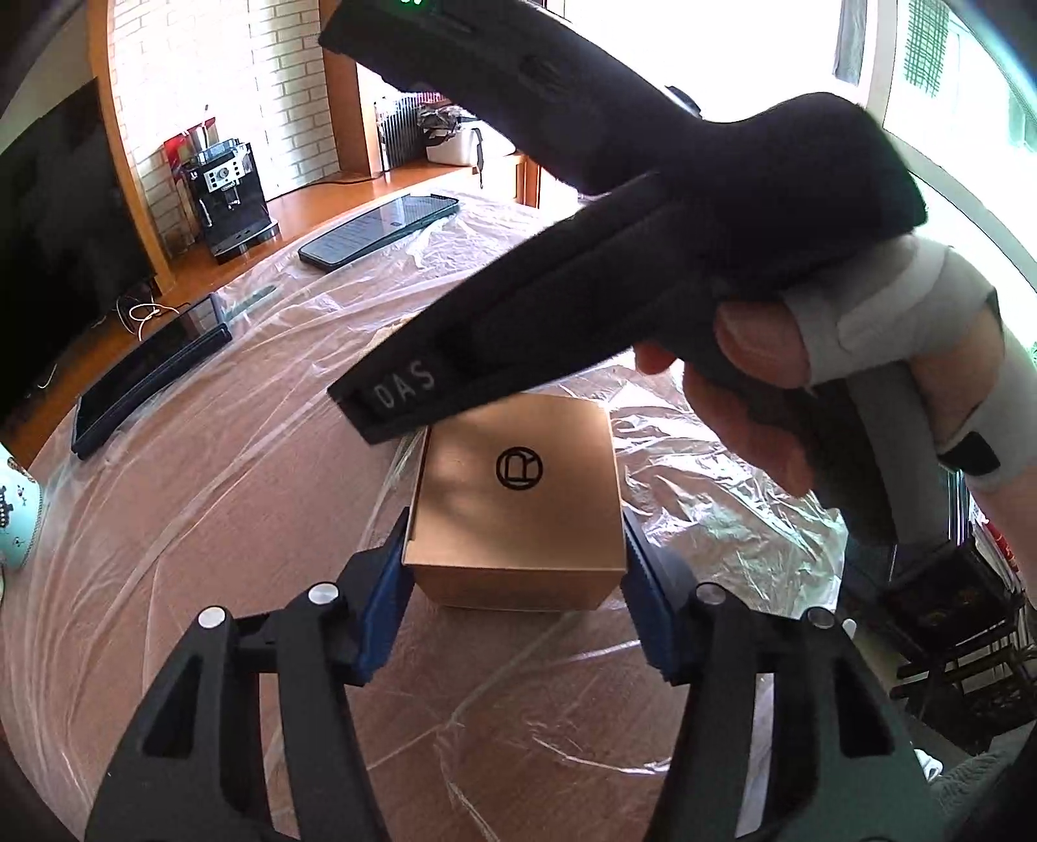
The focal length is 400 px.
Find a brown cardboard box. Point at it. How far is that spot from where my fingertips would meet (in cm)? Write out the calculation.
Where the fingertips would meet: pixel (513, 526), depth ≈ 13.1 cm
Brown cardboard box: pixel (516, 524), depth ≈ 9.9 cm
Ahead = object depth − fingertip depth = 9.9 − 13.1 = -3.2 cm
Right of the fingertips ≈ 0.1 cm
Down from the fingertips ≈ -0.9 cm
Total distance = √(ahead² + right² + down²) = √((-3.2)² + 0.1² + (-0.9)²) = 3.3 cm
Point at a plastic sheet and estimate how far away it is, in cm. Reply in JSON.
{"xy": [239, 489], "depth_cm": 15.3}
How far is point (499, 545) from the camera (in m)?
0.095
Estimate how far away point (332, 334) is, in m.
0.219
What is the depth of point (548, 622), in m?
0.126
